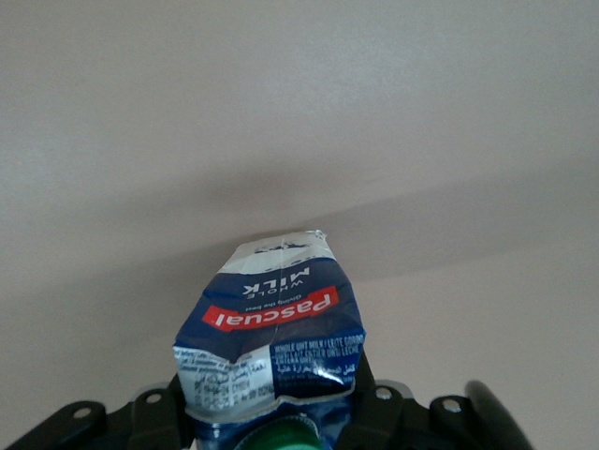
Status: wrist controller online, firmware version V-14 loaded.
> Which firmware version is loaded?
Version V-14
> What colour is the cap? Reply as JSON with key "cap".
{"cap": "green"}
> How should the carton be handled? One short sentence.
Grip it gently so it doesn't get crushed.
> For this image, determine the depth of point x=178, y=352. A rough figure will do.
Roughly 12 cm
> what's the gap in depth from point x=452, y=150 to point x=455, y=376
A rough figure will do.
Roughly 7 cm
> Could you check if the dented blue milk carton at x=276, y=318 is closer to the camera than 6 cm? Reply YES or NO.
NO
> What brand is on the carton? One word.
Pascual
